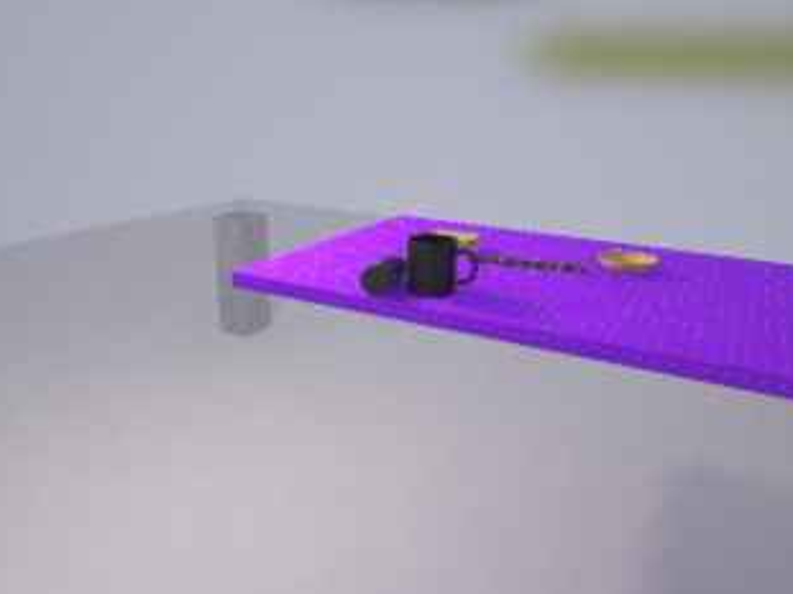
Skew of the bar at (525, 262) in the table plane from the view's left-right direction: 19°
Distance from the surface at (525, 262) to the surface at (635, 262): 9 inches
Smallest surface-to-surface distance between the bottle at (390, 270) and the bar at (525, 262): 7 inches
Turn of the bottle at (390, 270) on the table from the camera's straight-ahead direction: 20°
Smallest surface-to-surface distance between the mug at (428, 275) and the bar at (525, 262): 7 inches
